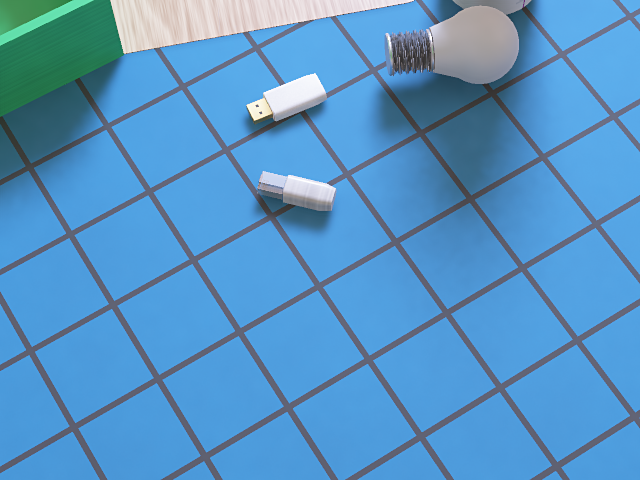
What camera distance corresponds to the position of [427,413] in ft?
2.41

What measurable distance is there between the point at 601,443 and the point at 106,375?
26.6 centimetres

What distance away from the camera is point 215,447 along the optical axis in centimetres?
72.7

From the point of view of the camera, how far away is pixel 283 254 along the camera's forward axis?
774mm

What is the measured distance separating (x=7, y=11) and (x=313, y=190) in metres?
0.23

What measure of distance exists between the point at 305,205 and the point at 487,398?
14.9cm

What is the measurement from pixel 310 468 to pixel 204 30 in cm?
28.1

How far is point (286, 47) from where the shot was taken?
2.733 feet

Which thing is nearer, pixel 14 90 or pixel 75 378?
pixel 75 378

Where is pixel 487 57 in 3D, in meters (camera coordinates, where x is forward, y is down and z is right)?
(0.785, -0.104, 0.095)

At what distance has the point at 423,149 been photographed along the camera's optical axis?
802 mm

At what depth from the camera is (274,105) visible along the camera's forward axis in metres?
0.81

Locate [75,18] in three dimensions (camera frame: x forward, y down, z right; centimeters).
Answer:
(77.6, -12.5, -13.8)

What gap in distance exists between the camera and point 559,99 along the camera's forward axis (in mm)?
816

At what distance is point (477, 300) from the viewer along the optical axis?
0.76m

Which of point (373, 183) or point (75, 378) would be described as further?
point (373, 183)
